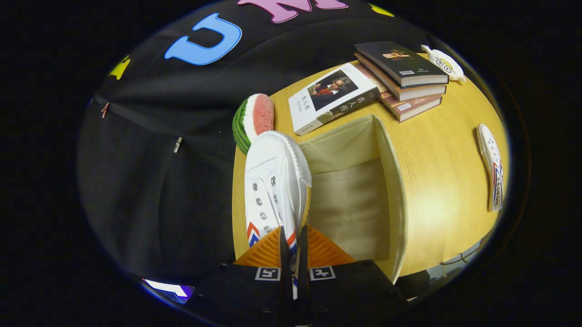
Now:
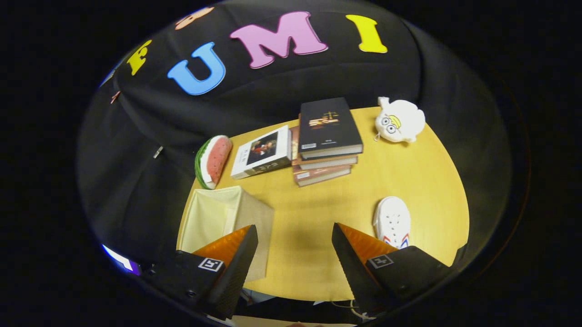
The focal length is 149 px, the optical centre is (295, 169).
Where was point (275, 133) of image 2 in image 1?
[338, 72]
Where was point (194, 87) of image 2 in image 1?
[204, 56]
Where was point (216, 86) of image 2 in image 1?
[234, 48]
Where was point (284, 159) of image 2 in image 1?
[374, 91]
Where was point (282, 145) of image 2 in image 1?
[360, 78]
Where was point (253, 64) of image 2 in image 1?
[274, 19]
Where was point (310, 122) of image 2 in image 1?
[384, 56]
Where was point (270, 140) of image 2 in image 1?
[336, 79]
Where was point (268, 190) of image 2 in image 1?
hidden
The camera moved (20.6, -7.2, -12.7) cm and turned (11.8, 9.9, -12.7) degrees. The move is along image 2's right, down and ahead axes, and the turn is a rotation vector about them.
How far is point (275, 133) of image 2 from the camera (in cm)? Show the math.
Same point in image 1: (338, 72)
Lens distortion: too large to triangulate
Depth by eye ~ 56.2 cm
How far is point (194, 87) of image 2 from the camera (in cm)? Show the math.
Same point in image 1: (204, 56)
Lens distortion: too large to triangulate
Depth by eye ~ 55.8 cm
